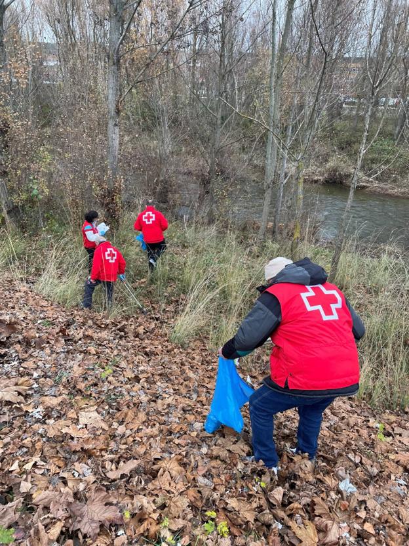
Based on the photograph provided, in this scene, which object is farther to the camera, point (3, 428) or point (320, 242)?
point (320, 242)

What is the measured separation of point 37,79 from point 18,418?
1801cm

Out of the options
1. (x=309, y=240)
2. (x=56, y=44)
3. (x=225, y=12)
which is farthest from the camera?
(x=56, y=44)

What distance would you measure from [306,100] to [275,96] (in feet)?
2.49

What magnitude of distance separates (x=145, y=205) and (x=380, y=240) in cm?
815

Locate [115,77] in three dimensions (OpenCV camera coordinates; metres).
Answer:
(-2.03, -4.43, 7.81)

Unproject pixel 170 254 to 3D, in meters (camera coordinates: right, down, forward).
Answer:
(-0.77, -0.41, 7.84)

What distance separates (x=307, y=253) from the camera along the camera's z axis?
8203 mm

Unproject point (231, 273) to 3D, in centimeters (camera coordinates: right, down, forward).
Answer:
(50, 1, 634)

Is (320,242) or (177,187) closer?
(320,242)

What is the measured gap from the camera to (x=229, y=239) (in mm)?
8672

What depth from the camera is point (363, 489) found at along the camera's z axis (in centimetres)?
262

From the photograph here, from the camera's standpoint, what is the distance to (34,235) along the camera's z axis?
8234mm

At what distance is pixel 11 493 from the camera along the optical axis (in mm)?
2156

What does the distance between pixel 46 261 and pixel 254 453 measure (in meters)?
5.60

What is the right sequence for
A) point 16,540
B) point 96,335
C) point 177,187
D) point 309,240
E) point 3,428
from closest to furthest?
point 16,540, point 3,428, point 96,335, point 309,240, point 177,187

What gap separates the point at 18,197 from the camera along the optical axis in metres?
7.86

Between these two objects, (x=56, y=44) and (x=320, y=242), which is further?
(x=56, y=44)

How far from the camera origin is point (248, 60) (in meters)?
11.1

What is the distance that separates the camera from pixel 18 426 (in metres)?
2.67

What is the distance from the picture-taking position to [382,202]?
16.8 meters

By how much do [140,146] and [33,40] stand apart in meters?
11.5

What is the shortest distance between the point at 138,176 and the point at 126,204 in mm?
2245
